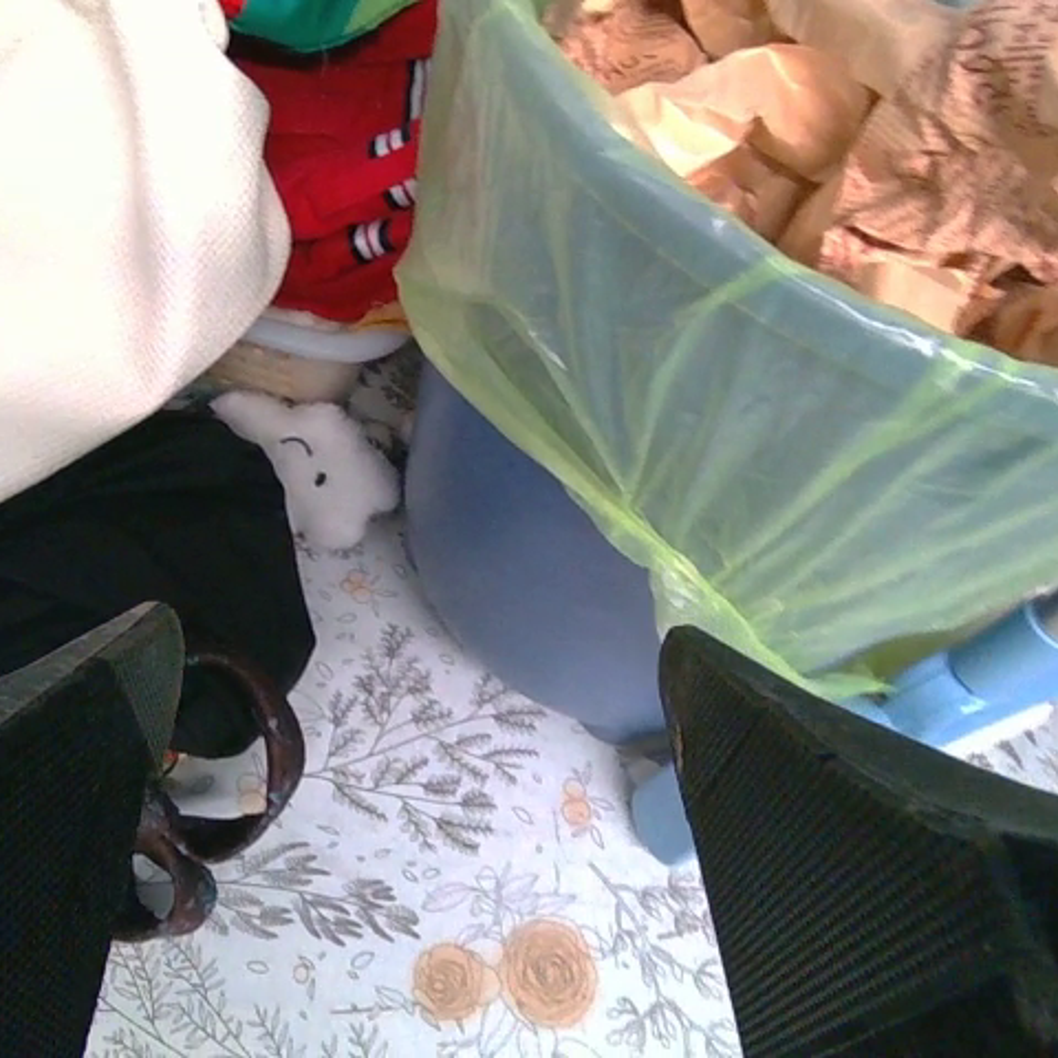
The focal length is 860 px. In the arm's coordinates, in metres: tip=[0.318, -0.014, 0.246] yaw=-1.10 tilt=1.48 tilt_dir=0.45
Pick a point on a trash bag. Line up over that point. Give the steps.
Trash bag: at (836, 479)
Where the gripper would land: (303, 897)
Gap right in the image ≈ 0.083 m
Gap up in the image ≈ 0.038 m
Image right, in the arm's axes = (cos(yaw), sin(yaw)) = (cos(-1.10), sin(-1.10)) = (0.454, -0.891)
Image up, in the arm's axes = (-sin(yaw), cos(yaw)) = (0.891, 0.454)
Move = gap right * image right + gap up * image up = 0.083 * (0.454, -0.891) + 0.038 * (0.891, 0.454) = (0.072, -0.057) m
Goal = tip + move = (0.318, -0.014) + (0.072, -0.057) = (0.390, -0.071) m
Length of the move = sqrt(0.072^2 + (-0.057)^2) = 0.092 m
Lined up already (within 0.02 m)? 0.092 >= 0.02, so no
